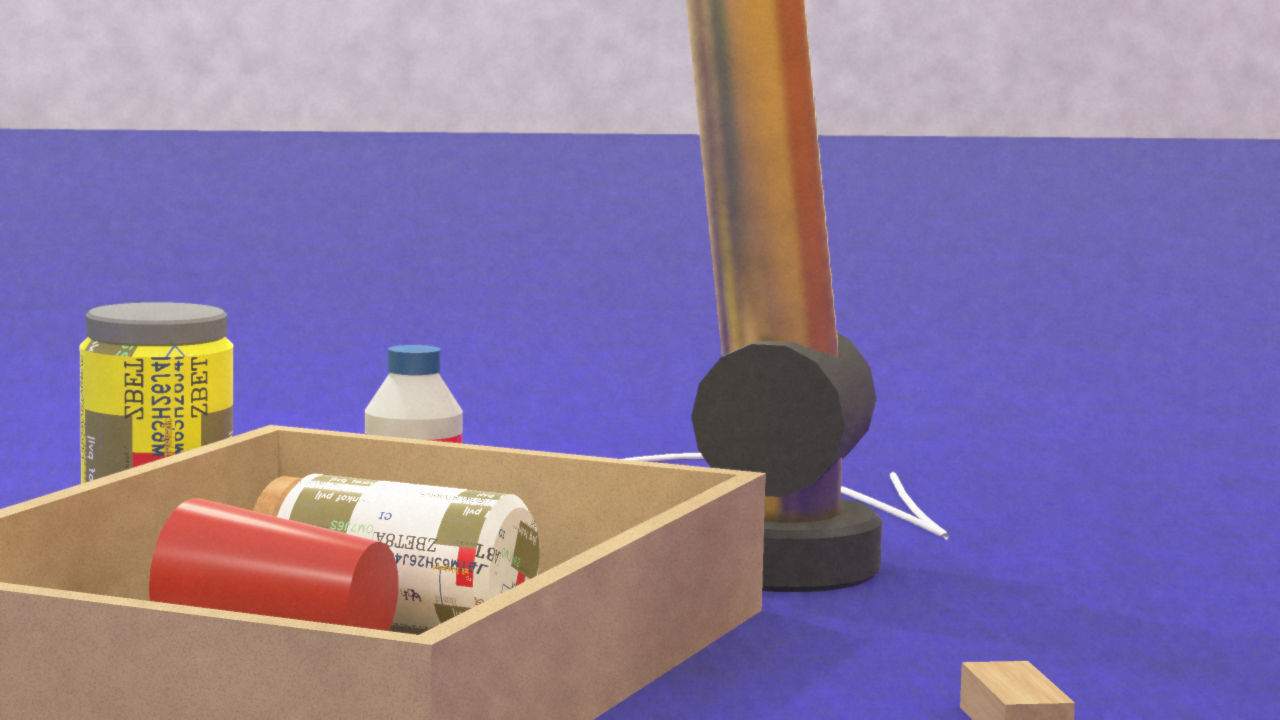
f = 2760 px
Can you tell how far the block at pixel 1011,693 is from the camera? Answer: 1.25 m
How far does the point at 102,481 lie from the point of view of this shot? Answer: 1.41 m
Give me the range from the camera to the point at 1125,299. Answer: 2.81 m
Which would the camera see as farther away: the point at 357,615 or the point at 277,461? Answer: the point at 277,461
Judging from the image, how far is the block at pixel 1011,693 from the cup at pixel 272,567? Answer: 0.35 m
How far away does the cup at pixel 272,567 sit from the point where this was shot? Answer: 1.31 m
Where along the depth axis is the point at 647,105, counting from the camera? Answer: 4.98 m
Estimate, in the real 3D scene, the distance from the point at 1125,299 to the point at 723,521. Answer: 1.47 m
